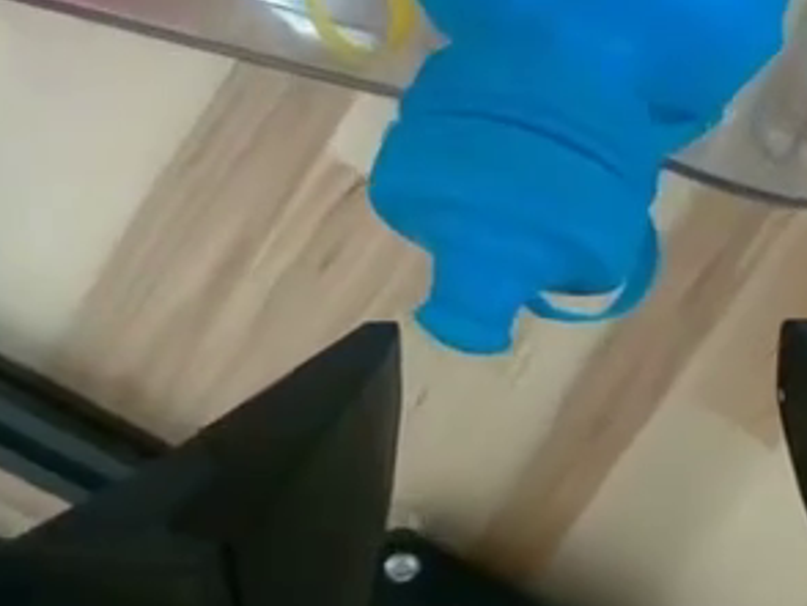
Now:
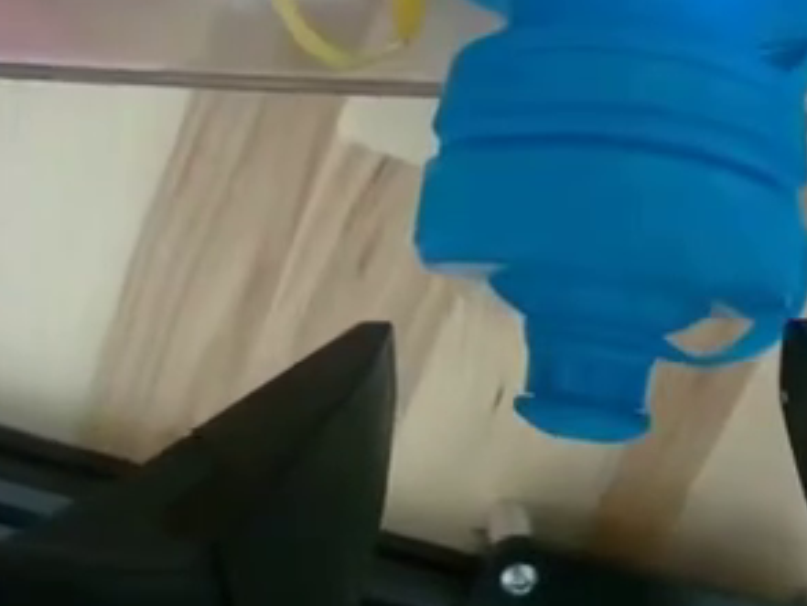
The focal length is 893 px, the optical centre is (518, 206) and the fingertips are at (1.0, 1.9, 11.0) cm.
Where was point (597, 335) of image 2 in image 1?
[491, 270]
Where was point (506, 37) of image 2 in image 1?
[468, 55]
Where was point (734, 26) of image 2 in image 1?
[622, 79]
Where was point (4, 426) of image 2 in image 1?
out of view
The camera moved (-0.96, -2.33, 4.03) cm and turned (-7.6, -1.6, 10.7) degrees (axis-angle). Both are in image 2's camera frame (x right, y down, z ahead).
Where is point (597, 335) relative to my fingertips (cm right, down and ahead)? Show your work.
In image 1: (491, 270)
Lens distortion: small
With the camera's turn undone = (491, 270) rotated by (7.6, 1.6, -10.7) degrees = (517, 154)
Disparity in y = 154 − 335 = -181 px
Pixels from centre = 154 − 206 = -52 px
Depth = (focal length × move down − pixels from centre × move ahead) ÷ disparity = (893 × (-2.33) − (-52) × 4.03) ÷ (-181) = (-2080.69 − (-209.56)) ÷ (-181) = -1871.13 ÷ (-181) = 10.3 cm
Right of the camera = (x − centre x) × depth ÷ focal length = (597 − 518) × 10.3 ÷ 893 = 0.9 cm
Down from the camera = (y − centre y) × depth ÷ focal length = (335 − 206) × 10.3 ÷ 893 = 1.5 cm
From the fingertips = (right, down, depth) − fingertips = (0.9, 1.5, 10.3) − (1.0, 1.9, 11.0) = (-0.1, -0.4, -0.7) cm
Would the fingertips close on that exact spot? yes
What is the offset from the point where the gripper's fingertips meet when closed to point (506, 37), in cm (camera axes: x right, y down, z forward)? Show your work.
In image 1: (468, 55)
Lens distortion: small
With the camera's turn undone = (468, 55) rotated by (7.6, 1.6, -10.7) degrees = (452, -59)
Disparity in y = -59 − 37 = -96 px
Pixels from centre = -59 − 206 = -265 px
Depth = (focal length × move down − pixels from centre × move ahead) ÷ disparity = (893 × (-2.33) − (-265) × 4.03) ÷ (-96) = (-2080.69 − (-1067.95)) ÷ (-96) = -1012.74 ÷ (-96) = 10.5 cm
Right of the camera = (x − centre x) × depth ÷ focal length = (506 − 518) × 10.5 ÷ 893 = -0.1 cm
Down from the camera = (y − centre y) × depth ÷ focal length = (37 − 206) × 10.5 ÷ 893 = -2.0 cm
From the fingertips = (right, down, depth) − fingertips = (-0.1, -2.0, 10.5) − (1.0, 1.9, 11.0) = (-1.1, -3.9, -0.5) cm
Would the fingertips close on that exact spot? no
